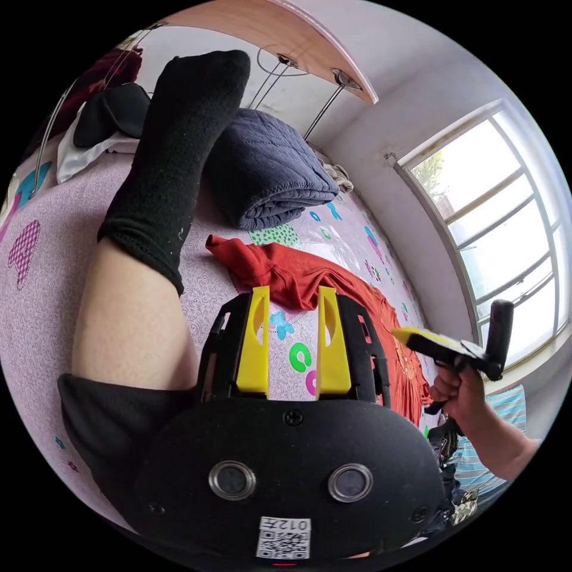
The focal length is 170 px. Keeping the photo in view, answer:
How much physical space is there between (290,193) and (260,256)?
9.8 cm

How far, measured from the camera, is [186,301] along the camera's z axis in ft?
0.514

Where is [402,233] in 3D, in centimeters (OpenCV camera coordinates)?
(82.3, -41.7, 100.4)

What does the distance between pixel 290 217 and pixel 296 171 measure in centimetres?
10.7

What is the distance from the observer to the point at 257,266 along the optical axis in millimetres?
195

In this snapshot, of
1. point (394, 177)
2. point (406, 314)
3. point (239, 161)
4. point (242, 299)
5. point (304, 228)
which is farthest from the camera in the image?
point (394, 177)

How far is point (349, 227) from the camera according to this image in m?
0.577

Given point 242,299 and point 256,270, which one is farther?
point 256,270

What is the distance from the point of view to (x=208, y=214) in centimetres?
21.5

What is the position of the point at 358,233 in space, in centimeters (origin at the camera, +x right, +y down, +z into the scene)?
(28.7, -23.7, 63.0)

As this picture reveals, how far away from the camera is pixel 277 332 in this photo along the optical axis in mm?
211

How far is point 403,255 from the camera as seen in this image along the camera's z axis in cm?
105.7

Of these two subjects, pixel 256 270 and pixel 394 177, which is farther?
pixel 394 177

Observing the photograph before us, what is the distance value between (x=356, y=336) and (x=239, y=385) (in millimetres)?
61

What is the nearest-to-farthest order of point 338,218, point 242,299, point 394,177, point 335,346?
point 335,346 < point 242,299 < point 338,218 < point 394,177

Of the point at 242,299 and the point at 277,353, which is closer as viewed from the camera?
the point at 242,299

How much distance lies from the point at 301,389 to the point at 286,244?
23.4 centimetres

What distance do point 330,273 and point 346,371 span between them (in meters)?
0.282

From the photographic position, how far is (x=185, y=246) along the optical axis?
178mm

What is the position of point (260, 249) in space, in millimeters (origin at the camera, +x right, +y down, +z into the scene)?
(-41, -60, 235)

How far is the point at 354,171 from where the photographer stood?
1.045 meters

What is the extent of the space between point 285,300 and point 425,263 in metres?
1.248

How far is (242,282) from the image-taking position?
0.208 m
